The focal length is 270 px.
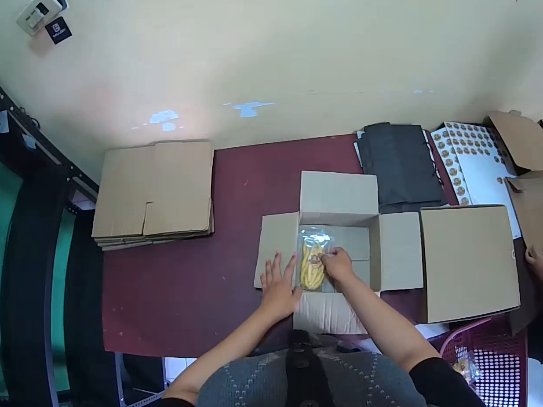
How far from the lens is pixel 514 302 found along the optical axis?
463 mm

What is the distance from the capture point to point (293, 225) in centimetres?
65.3

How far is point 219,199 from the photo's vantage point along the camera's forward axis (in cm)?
81.2

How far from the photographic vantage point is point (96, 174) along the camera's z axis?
789mm

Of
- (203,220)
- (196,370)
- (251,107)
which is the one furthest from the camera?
(251,107)

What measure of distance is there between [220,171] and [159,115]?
262mm

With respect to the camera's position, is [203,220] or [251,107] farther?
[251,107]

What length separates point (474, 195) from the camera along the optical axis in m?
0.724

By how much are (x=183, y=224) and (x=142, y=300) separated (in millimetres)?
270

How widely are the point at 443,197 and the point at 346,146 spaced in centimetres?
36.5

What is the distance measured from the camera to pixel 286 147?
865 millimetres

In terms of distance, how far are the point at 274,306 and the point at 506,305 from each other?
24.16 inches

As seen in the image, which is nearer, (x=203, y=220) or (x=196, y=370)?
(x=196, y=370)

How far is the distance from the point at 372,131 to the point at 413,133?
0.476 ft

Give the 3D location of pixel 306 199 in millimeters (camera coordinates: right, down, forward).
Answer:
(87, -9, 664)

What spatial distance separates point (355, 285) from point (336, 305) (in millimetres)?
83

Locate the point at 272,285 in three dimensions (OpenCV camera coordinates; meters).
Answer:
(0.001, 0.177, 0.567)

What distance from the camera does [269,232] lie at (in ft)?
2.196

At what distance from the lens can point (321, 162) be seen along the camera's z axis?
32.45 inches

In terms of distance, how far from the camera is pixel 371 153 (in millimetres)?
815

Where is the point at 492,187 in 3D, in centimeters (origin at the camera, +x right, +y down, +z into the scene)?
(79.2, -4.5, 72.6)

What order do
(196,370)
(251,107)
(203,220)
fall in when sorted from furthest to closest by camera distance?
(251,107) → (203,220) → (196,370)
